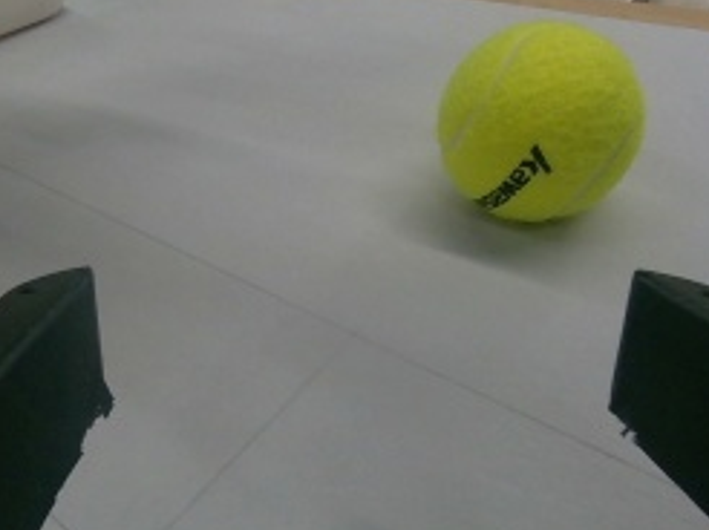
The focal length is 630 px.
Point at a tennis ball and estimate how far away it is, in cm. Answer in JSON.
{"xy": [540, 128], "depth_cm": 18.8}
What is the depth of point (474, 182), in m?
0.212
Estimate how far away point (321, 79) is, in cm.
34.1
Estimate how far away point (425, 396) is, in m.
0.173
